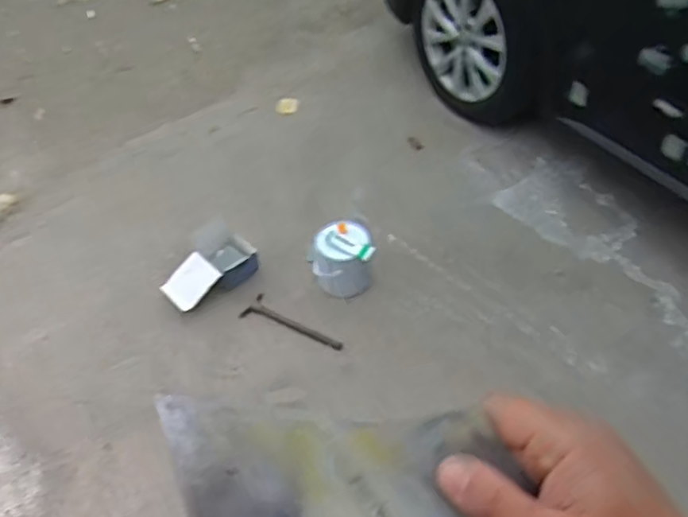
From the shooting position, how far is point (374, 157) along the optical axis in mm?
2291

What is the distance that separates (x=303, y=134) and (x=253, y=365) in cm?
105.6

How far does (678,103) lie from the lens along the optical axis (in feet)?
5.041

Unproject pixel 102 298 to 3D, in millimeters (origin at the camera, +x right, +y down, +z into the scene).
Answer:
(-692, 115, 1761)

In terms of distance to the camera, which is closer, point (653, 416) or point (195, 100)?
point (653, 416)

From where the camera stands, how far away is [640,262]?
1.776 m

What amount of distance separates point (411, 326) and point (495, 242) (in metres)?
0.383

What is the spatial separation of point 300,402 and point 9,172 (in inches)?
60.58

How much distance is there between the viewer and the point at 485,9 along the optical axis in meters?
2.025

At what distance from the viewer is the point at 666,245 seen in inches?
67.71

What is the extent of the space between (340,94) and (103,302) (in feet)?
3.926

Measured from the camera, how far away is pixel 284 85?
2.494 m

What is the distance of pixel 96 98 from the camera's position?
260.9 cm

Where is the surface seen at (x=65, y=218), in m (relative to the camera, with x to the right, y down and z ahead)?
(-0.927, -0.134, 2.043)

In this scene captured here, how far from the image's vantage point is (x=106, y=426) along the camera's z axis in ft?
5.234

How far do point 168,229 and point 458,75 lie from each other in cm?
120.5

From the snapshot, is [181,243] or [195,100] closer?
[181,243]

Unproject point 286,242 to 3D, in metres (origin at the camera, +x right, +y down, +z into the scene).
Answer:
(-0.188, -0.051, 2.007)

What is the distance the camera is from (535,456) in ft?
0.935

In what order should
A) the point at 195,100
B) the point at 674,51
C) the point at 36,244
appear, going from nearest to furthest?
1. the point at 674,51
2. the point at 36,244
3. the point at 195,100

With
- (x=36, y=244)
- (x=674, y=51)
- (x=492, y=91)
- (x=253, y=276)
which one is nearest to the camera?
(x=674, y=51)

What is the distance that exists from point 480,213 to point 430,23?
2.574ft
